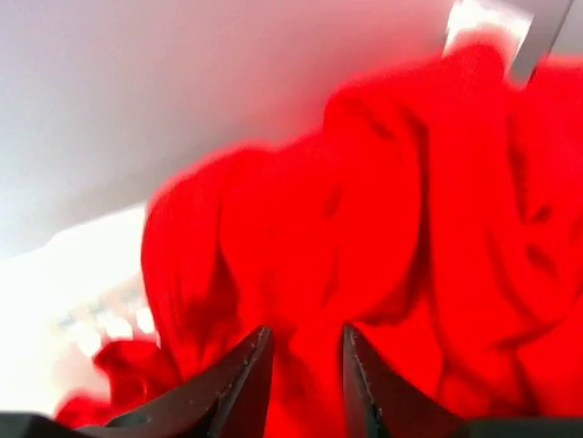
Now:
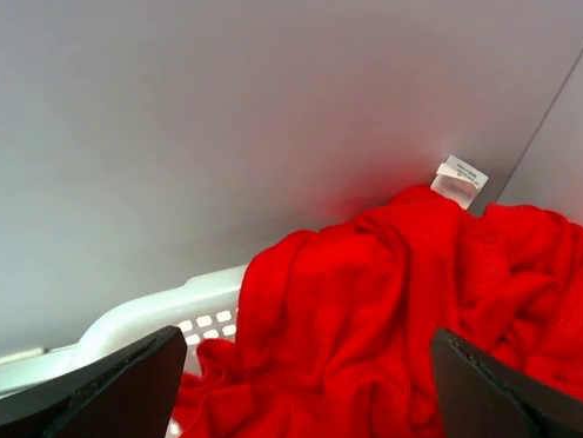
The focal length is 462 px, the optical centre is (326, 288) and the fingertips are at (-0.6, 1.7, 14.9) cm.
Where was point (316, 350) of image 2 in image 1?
[292, 327]
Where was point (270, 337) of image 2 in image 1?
[214, 320]
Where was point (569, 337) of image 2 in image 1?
out of view
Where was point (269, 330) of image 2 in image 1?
[206, 308]
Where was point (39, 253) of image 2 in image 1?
out of view
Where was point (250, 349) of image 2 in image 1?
[185, 344]
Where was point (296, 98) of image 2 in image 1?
out of view
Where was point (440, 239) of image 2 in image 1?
[476, 104]
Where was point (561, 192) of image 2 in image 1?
out of view
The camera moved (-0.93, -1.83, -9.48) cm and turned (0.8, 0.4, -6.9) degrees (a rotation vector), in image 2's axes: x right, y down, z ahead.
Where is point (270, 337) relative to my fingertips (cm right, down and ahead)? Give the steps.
In image 1: (214, 320)
Lens distortion: small
Without the rotation = (214, 320) rotated by (-0.8, -0.4, 6.9) degrees = (207, 313)
Disparity in x = 207 − 270 = -63 px
Pixels from centre = 207 − 326 = -119 px
Depth = (focal length × move right − pixels from centre × move ahead) ÷ disparity = (462 × (-0.93) − (-119) × (-9.48)) ÷ (-63) = (-429.66 − 1128.12) ÷ (-63) = -1557.78 ÷ (-63) = 24.7 cm
Right of the camera = (x − centre x) × depth ÷ focal length = (270 − 326) × 24.7 ÷ 462 = -3.0 cm
Down from the camera = (y − centre y) × depth ÷ focal length = (337 − 288) × 24.7 ÷ 462 = 2.6 cm
Offset = (right, down, depth) − fingertips = (-3.0, 2.6, 24.7) − (-0.6, 1.7, 14.9) = (-2.4, 0.9, 9.8) cm
Would closing now pinch that exact spot? no
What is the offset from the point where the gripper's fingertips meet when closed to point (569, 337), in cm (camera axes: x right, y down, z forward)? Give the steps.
In image 1: out of view, so can't triangulate
Depth by eye ≈ 20.7 cm
Right of the camera = (x − centre x) × depth ÷ focal length = (569 − 326) × 20.7 ÷ 462 = 10.9 cm
Down from the camera = (y − centre y) × depth ÷ focal length = (337 − 288) × 20.7 ÷ 462 = 2.2 cm
Offset = (right, down, depth) − fingertips = (10.9, 2.2, 20.7) − (-0.6, 1.7, 14.9) = (11.5, 0.5, 5.8) cm
Would closing now pinch that exact spot? no
